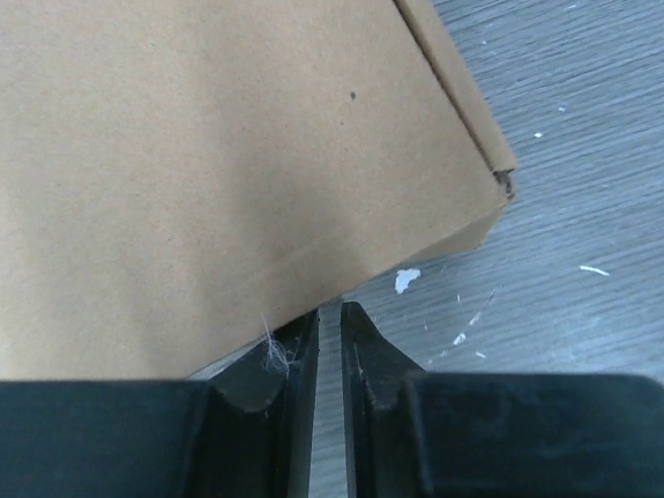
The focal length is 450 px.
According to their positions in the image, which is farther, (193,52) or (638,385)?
(193,52)

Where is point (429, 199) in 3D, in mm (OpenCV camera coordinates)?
(26, -13, 122)

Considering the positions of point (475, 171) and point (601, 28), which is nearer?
point (475, 171)

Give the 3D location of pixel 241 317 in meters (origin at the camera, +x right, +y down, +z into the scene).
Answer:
(-0.025, 0.019, 0.127)

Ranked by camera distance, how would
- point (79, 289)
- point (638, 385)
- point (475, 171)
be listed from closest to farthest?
point (638, 385)
point (475, 171)
point (79, 289)

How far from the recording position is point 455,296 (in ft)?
0.52

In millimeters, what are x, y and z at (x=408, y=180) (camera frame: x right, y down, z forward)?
(21, -18, 123)

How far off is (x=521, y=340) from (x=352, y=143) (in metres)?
0.09

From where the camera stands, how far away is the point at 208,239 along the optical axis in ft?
0.43

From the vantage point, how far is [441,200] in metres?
0.12

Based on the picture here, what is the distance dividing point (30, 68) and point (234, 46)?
69mm

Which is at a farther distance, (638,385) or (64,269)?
(64,269)

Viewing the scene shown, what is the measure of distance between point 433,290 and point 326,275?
0.05 meters

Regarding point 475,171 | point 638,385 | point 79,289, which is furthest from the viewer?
point 79,289

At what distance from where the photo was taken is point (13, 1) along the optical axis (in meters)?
0.14

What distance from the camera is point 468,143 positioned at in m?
0.12

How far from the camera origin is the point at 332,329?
0.533ft

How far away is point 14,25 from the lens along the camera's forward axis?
14.5cm

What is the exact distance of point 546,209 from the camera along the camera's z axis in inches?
6.15

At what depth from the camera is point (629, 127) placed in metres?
0.15

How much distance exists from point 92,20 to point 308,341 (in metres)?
0.12

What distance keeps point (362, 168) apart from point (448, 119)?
1.04 inches

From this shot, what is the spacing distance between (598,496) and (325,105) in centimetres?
11.6
